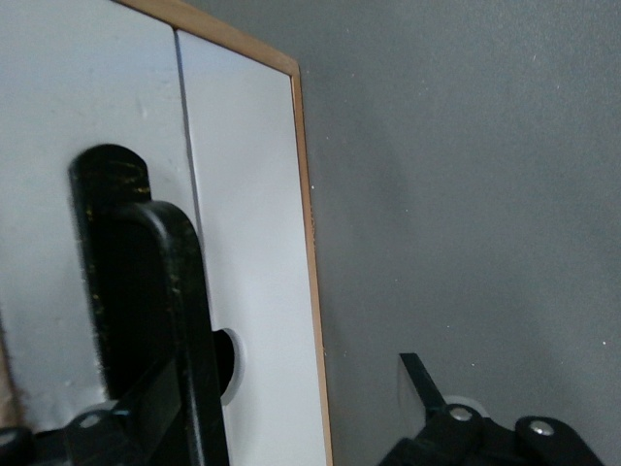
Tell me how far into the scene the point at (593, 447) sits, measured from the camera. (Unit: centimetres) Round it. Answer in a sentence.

The range from the camera to the point at (593, 447) is 22 centimetres.

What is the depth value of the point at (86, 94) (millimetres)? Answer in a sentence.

Looking through the camera, the point at (86, 94) is about 129 millimetres away.

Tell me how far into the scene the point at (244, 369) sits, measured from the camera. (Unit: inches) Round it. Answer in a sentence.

From the viewpoint of this photo, the point at (244, 369) is 8 inches away.

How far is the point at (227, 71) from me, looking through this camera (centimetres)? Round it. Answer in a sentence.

Relative to the camera, the point at (227, 71) sits at a depth of 20 centimetres.

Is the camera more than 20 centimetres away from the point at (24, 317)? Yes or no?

No

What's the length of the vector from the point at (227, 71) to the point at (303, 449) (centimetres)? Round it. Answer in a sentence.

The straight-line distance between the point at (227, 71) and the point at (303, 449) is 25 centimetres.

